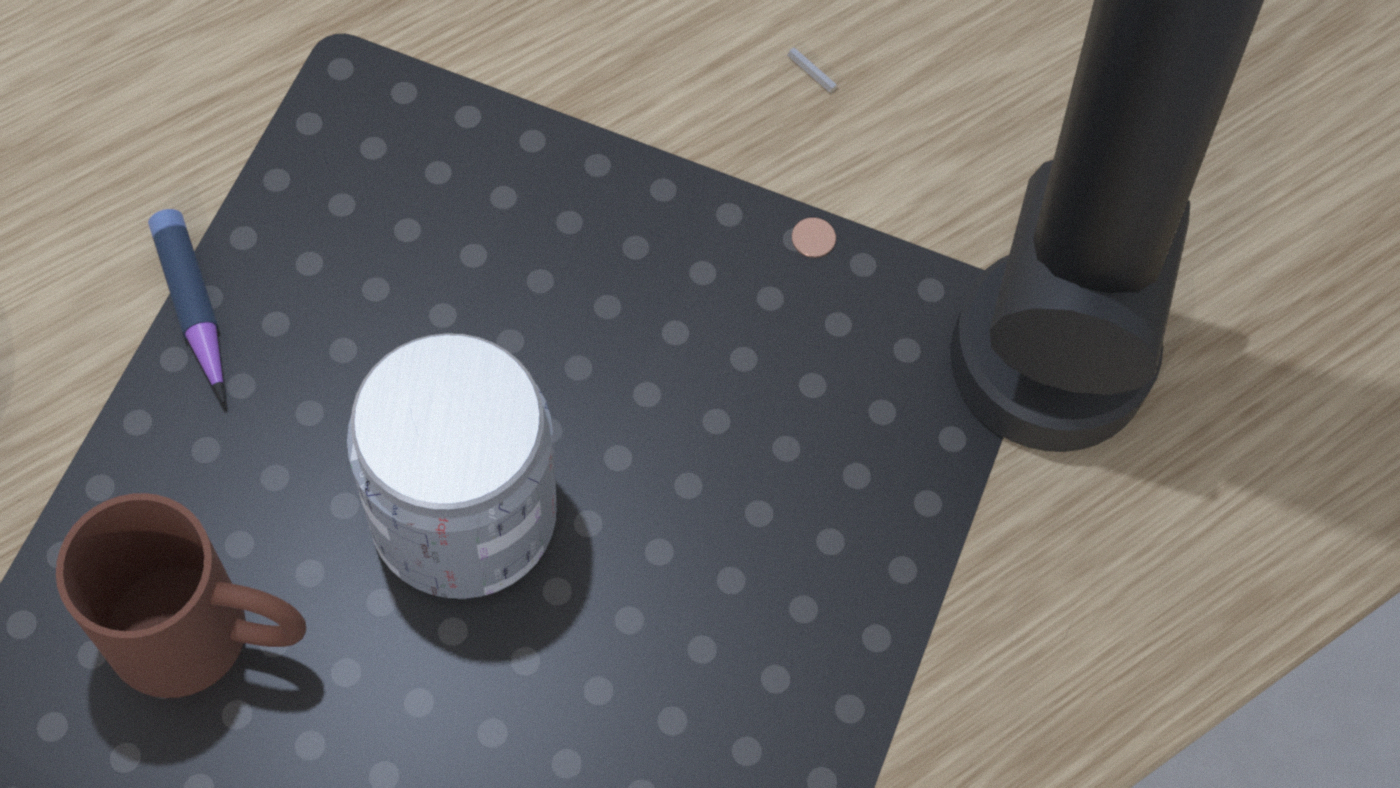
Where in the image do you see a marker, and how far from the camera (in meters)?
(188,291), 0.982 meters

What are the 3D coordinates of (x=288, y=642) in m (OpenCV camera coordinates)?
(-0.184, 0.111, 0.892)

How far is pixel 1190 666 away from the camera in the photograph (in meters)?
0.946

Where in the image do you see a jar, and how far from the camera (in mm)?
[454, 465], 846 mm

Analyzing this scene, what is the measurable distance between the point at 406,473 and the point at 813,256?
0.278 meters

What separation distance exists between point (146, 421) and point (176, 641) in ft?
0.515

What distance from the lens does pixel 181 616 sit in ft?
2.748

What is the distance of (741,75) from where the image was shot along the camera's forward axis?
1.070 metres

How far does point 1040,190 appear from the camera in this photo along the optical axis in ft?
3.009

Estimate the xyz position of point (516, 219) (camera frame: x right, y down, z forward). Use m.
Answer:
(-0.095, -0.090, 1.027)

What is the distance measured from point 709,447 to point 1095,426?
18.7 centimetres

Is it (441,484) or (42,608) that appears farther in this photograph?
(42,608)

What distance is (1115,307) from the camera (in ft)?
2.863

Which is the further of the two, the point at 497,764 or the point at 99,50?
the point at 99,50

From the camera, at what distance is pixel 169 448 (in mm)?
967

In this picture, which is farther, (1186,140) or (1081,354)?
(1081,354)

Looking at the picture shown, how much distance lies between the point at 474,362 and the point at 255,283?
19.3cm

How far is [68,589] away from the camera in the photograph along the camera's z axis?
0.848 meters

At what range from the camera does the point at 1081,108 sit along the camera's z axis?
78.0 centimetres
